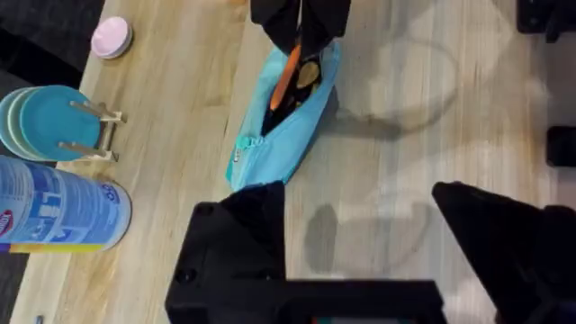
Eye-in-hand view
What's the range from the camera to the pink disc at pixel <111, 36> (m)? 0.587 m
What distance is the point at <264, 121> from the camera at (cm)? 39.3 cm
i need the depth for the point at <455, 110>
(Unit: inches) 16.1 in
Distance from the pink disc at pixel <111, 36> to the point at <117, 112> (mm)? 155 mm
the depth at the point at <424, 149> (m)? 0.408 m
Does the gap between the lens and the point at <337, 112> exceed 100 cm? No
